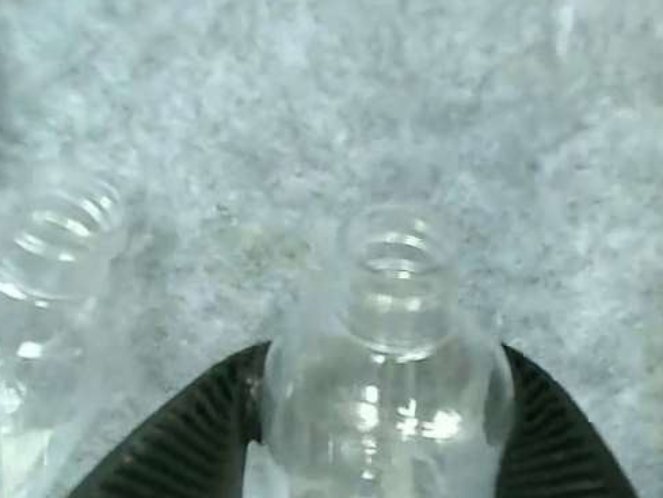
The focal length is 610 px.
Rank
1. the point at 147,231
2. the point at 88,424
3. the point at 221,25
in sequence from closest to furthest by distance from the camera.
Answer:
the point at 221,25 → the point at 147,231 → the point at 88,424

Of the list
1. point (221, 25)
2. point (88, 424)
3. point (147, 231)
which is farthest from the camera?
point (88, 424)

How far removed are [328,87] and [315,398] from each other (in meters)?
0.06

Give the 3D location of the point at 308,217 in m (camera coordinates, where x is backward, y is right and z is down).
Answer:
(-0.114, -0.004, -0.006)

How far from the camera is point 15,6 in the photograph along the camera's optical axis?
0.10 m

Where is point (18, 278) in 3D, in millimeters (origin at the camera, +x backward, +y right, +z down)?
(-126, -64, 6)

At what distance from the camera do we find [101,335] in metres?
0.13

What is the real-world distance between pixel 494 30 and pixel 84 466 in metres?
0.14

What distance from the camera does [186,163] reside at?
11.0 cm

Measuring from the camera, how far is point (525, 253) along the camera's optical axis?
114mm

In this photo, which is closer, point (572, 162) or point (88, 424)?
point (572, 162)

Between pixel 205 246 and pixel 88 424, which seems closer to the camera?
pixel 205 246

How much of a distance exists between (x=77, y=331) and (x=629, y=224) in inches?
4.42

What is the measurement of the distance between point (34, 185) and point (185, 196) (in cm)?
2.8

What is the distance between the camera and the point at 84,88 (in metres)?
0.10

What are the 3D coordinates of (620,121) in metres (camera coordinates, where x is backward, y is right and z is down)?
(-0.100, 0.047, -0.021)

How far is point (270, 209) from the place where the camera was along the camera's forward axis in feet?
0.37

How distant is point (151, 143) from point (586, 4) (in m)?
0.07

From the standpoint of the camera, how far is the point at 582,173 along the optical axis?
0.343 feet

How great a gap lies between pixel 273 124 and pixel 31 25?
41mm

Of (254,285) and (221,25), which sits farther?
(254,285)

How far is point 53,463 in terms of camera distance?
155mm

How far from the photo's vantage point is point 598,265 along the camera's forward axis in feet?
0.37
